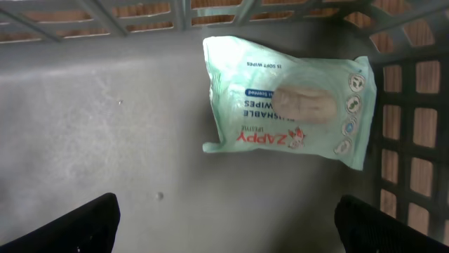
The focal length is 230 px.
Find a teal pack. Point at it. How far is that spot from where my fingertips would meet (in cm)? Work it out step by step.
Where the fingertips would meet: pixel (224, 207), depth ≈ 9.5 cm
Teal pack: pixel (250, 69), depth ≈ 14.4 cm
Forward = object depth − fingertip depth = 14.4 − 9.5 = 4.9 cm
Right of the fingertips ≈ 1.6 cm
Down from the fingertips ≈ -7.0 cm
Distance = √(forward² + right² + down²) = √(4.9² + 1.6² + (-7.0)²) = 8.7 cm
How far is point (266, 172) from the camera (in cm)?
18.1
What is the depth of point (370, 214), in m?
0.075
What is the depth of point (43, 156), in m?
0.154
